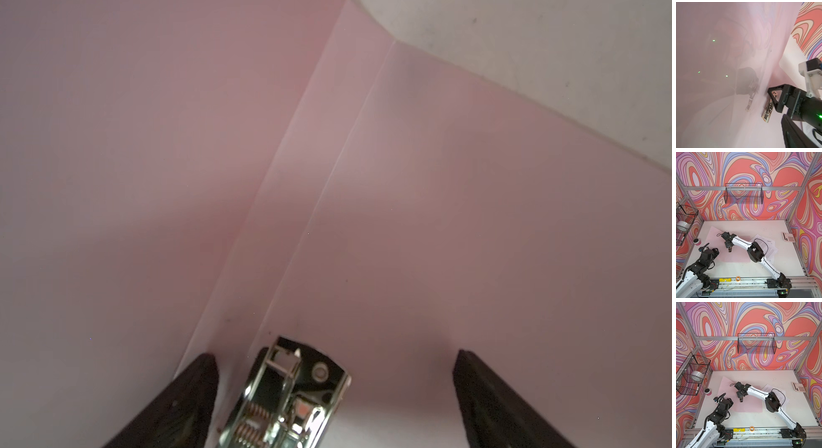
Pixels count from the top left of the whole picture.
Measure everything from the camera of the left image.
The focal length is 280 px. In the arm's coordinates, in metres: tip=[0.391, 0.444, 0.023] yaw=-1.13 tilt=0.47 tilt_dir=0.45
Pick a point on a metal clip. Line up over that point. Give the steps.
Metal clip: at (289, 405)
Spot straight below the gripper: (328, 365)
Offset right in the image ≈ -0.013 m
Offset up in the image ≈ -0.011 m
Image right, in the arm's axes = (cos(yaw), sin(yaw)) = (cos(-1.13), sin(-1.13)) = (0.427, -0.904)
Image up, in the arm's axes = (-sin(yaw), cos(yaw)) = (0.904, 0.427)
Move = offset right × image right + offset up × image up = -0.013 × (0.427, -0.904) + (-0.011) × (0.904, 0.427) = (-0.015, 0.007) m
Goal = tip + move = (0.391, 0.444) + (-0.015, 0.007) = (0.376, 0.451) m
Length of the move = √((-0.015)² + 0.007²) = 0.017 m
Lined up to begin with (within 0.02 m)? 0.017 < 0.02, so yes
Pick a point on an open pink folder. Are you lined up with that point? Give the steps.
Open pink folder: at (488, 218)
Spot straight below the gripper: (328, 365)
Offset right in the image ≈ 0.055 m
Offset up in the image ≈ 0.047 m
Image right, in the arm's axes = (cos(yaw), sin(yaw)) = (cos(-1.13), sin(-1.13)) = (0.427, -0.904)
Image up, in the arm's axes = (-sin(yaw), cos(yaw)) = (0.904, 0.427)
Move = offset right × image right + offset up × image up = 0.055 × (0.427, -0.904) + 0.047 × (0.904, 0.427) = (0.066, -0.030) m
Goal = tip + move = (0.391, 0.444) + (0.066, -0.030) = (0.457, 0.414) m
Length of the move = √(0.066² + (-0.030)²) = 0.072 m
Lined up (within 0.02 m)? 0.072 ≥ 0.02, so no
